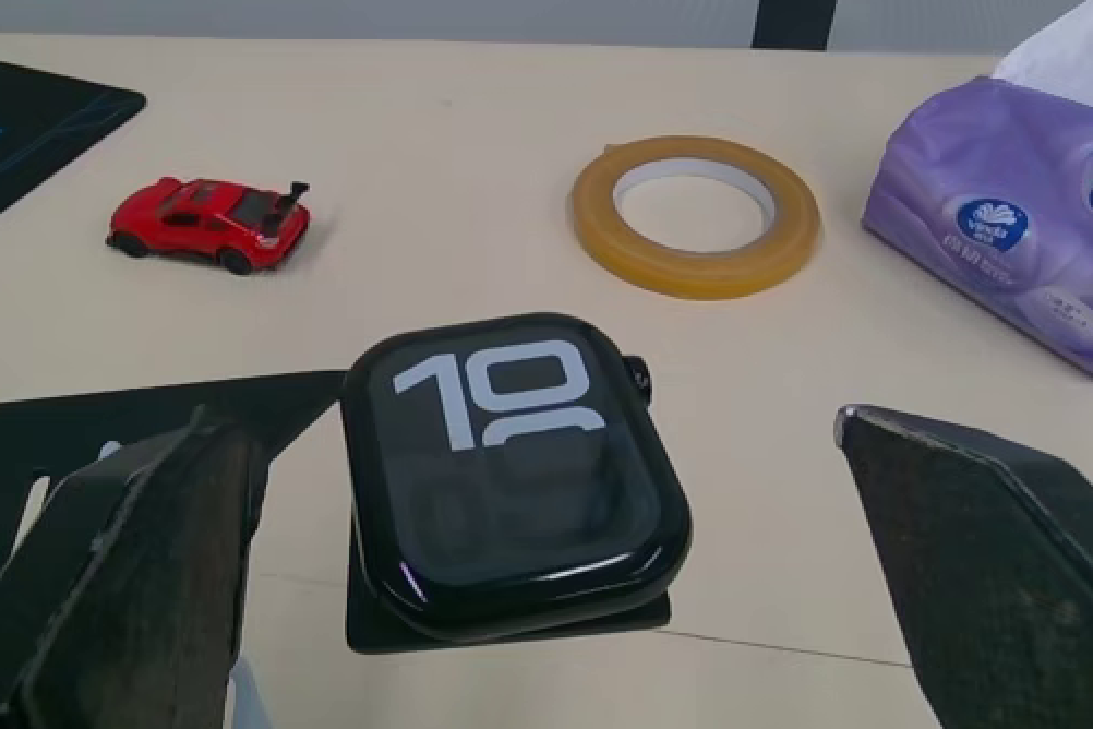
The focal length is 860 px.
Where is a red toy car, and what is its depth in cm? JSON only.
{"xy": [212, 219], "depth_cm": 40.4}
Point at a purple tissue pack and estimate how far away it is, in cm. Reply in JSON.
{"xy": [1033, 219], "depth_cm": 33.0}
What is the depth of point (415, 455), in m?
0.100
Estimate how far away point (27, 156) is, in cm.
50.6
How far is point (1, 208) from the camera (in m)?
0.470
